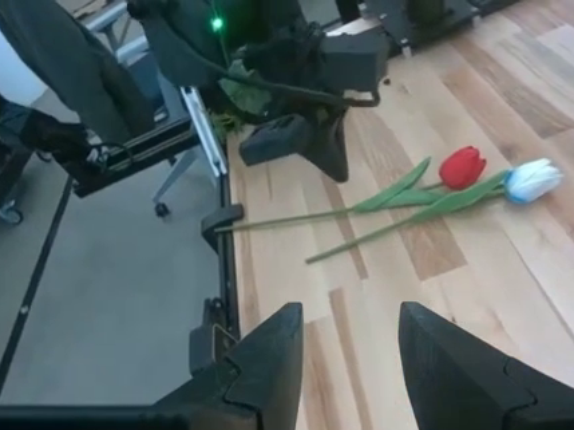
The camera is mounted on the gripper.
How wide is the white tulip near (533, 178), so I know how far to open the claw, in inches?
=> 1.3 inches
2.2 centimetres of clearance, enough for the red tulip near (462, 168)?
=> no
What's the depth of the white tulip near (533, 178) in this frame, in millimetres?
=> 397 millimetres
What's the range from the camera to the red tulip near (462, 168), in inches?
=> 17.3 inches
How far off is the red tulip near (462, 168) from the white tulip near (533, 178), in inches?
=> 2.7 inches
